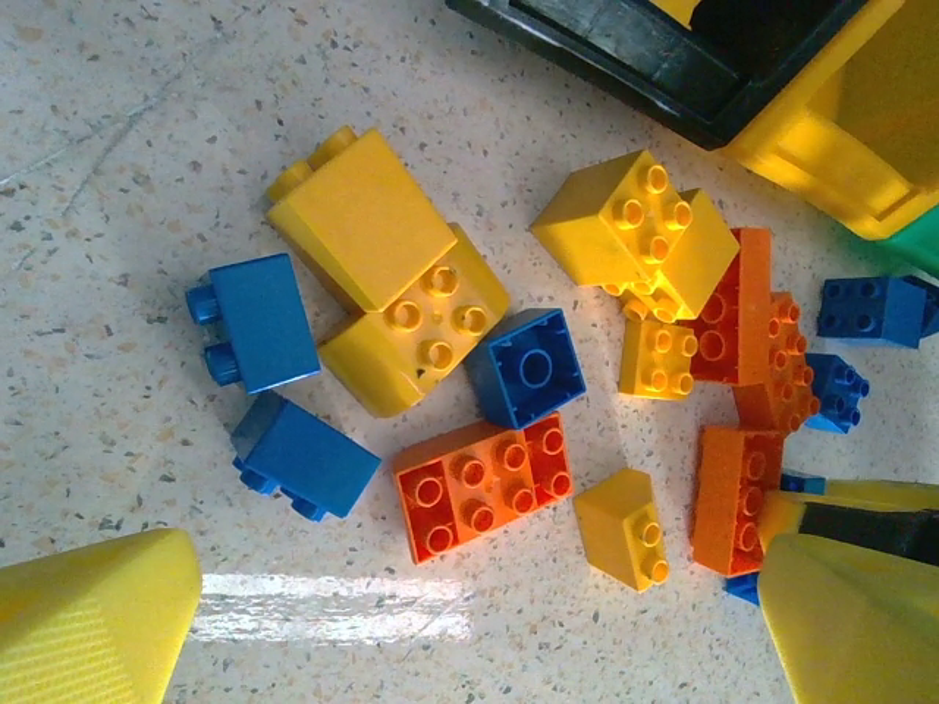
To touch the blue lego at (253, 297) and then the yellow lego at (618, 517), should the gripper travel to the right or left?
right
If an ultrasonic sensor beside the lens pinged both, which echo would return first: the blue brick at (866, 311) or the blue lego at (253, 297)?
the blue lego
Which way, right or left, would the yellow lego at (618, 517) travel in the picture if someone kicked it straight at the blue brick at (866, 311)?
right
Should the camera swing right or left to bring the blue lego at (253, 297) toward the centre of the view?
left
To push the blue brick at (866, 311) off the farther of the photo's left and right edges, which side of it do I poke, left or right?
right
With two side-by-side cameras at this spot, which would have the smaller pixel offset between views: the yellow lego at (618, 517) or the blue lego at (253, 297)?
the yellow lego
